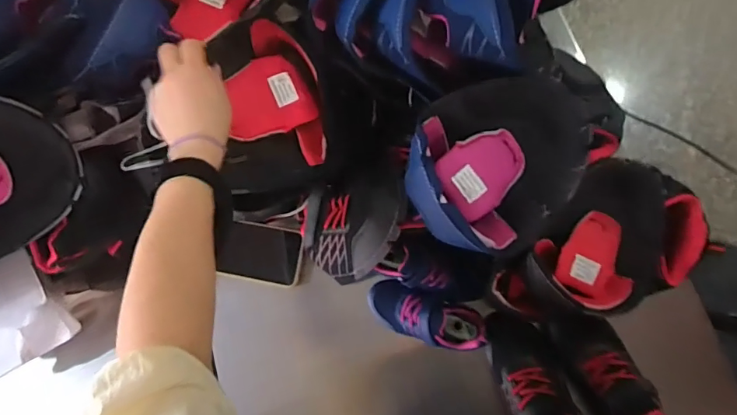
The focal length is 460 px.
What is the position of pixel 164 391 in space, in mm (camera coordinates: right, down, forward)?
(-137, 123, 312)

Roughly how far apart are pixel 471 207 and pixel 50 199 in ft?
1.412

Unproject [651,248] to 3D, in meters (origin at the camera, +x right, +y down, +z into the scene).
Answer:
(0.316, 0.046, 0.519)

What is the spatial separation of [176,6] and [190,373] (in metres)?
0.456

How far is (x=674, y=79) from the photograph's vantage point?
134.6 centimetres

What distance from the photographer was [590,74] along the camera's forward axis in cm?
60.9

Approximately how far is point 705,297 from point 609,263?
106.6 centimetres

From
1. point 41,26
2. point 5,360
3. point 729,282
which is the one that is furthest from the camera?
point 729,282

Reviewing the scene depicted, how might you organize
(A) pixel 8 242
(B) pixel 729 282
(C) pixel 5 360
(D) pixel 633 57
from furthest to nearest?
(D) pixel 633 57
(B) pixel 729 282
(C) pixel 5 360
(A) pixel 8 242

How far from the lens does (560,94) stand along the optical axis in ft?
1.565

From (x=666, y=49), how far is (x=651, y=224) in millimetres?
1143

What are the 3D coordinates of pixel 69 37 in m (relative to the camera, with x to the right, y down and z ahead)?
(-0.285, -0.162, 0.443)

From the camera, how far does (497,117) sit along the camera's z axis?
494 mm

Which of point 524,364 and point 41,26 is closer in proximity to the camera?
point 41,26

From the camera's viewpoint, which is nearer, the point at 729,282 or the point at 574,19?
the point at 729,282

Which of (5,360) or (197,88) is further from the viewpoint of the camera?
(5,360)

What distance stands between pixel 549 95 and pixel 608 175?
0.112 metres

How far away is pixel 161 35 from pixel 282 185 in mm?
208

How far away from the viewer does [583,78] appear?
23.90 inches

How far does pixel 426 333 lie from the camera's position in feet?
1.770

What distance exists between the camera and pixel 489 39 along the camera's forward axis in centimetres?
43.3

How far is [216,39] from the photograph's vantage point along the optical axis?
0.506 metres

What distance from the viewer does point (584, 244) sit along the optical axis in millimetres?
513
